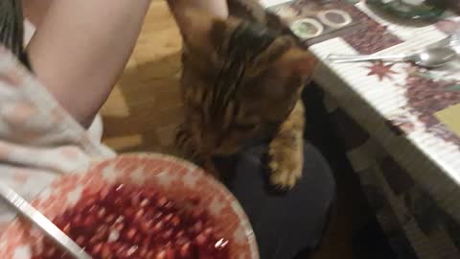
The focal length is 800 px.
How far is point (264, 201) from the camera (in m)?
1.12
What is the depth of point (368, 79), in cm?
104.7
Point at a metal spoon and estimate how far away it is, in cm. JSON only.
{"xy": [414, 58], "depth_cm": 107.0}
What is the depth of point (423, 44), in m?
1.09
